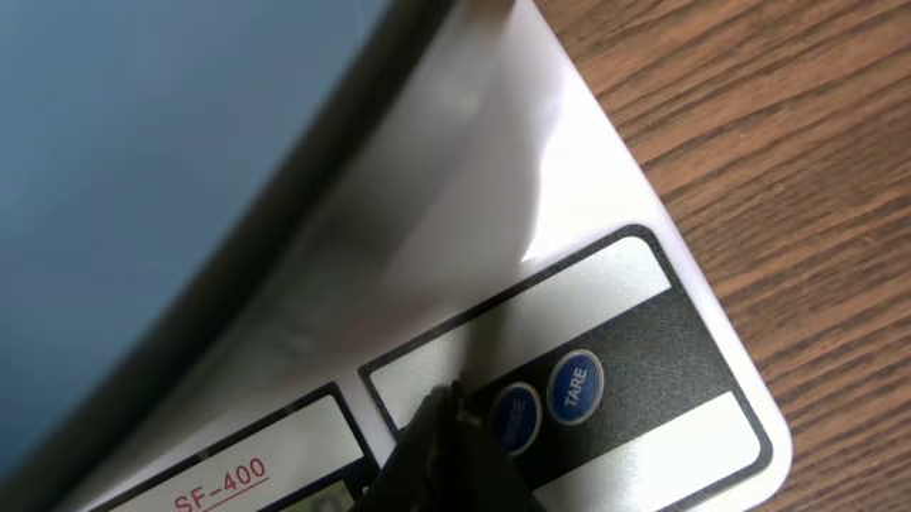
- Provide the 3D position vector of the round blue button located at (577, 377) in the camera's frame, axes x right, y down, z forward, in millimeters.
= [25, 25, 96]
